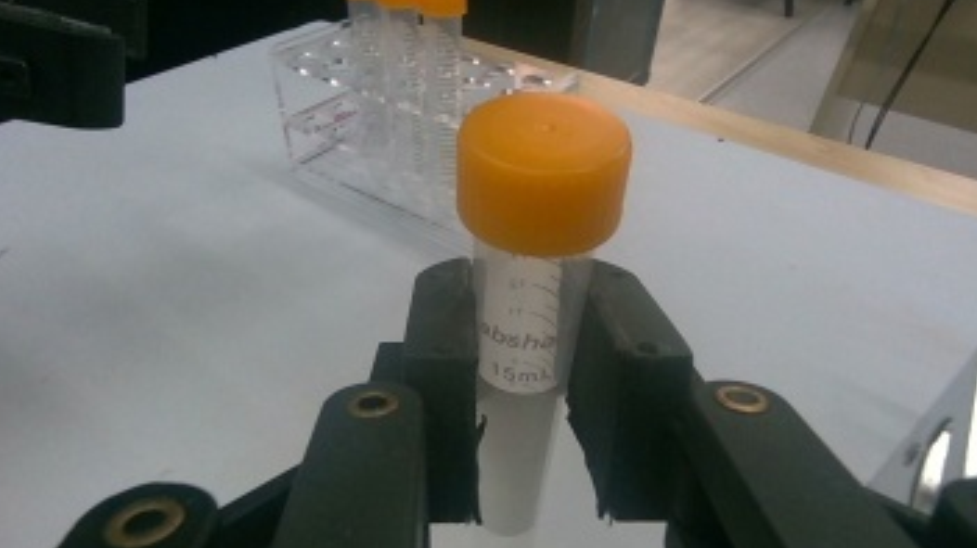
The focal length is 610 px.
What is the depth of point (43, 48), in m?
0.141
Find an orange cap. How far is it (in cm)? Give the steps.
Pixel: (541, 140)
Edges: (457, 173), (627, 173)
Size in pixels = 627 - 457 = 170 px
Actual size: about 1.8 cm
Distance from the camera = focal length * actual size / size in pixels = 610 * 1.8 / 170 = 6.5 cm
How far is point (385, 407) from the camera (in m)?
0.072
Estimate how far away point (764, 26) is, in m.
2.807
